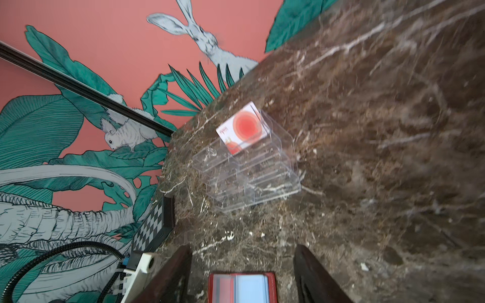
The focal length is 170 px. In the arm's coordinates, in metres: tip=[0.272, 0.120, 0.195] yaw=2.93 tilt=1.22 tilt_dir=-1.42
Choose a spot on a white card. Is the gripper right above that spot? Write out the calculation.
White card: pixel (245, 128)
Spot straight below the gripper: (347, 267)
Gap right in the picture ≈ -0.069 m
Gap up in the picture ≈ 0.191 m
Picture right, in the arm's axes = (cos(yaw), sin(yaw)) = (cos(2.93), sin(2.93)) = (-0.978, 0.210)
Picture up, in the arm's axes = (-sin(yaw), cos(yaw)) = (-0.210, -0.978)
Move = gap right × picture right + gap up × picture up = -0.069 × (-0.978, 0.210) + 0.191 × (-0.210, -0.978) = (0.027, -0.201) m
New position = tip + move = (0.272, 0.120) + (0.027, -0.201) = (0.299, -0.081) m
Distance to move = √(0.027² + (-0.201)²) = 0.203 m
Lined up (within 0.02 m)? 0.203 ≥ 0.02, so no
